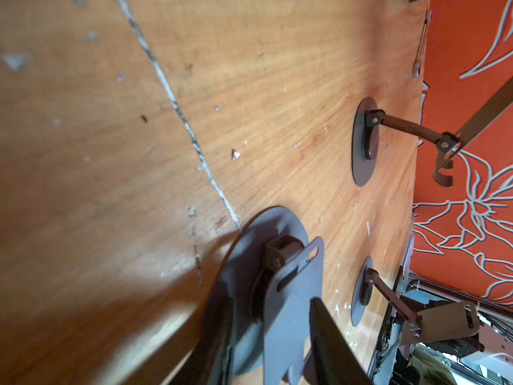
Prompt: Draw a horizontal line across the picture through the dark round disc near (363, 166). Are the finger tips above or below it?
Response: below

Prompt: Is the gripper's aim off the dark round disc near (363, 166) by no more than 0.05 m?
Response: no

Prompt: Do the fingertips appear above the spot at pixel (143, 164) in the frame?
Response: no

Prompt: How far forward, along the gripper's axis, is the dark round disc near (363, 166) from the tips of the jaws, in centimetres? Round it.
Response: 14 cm

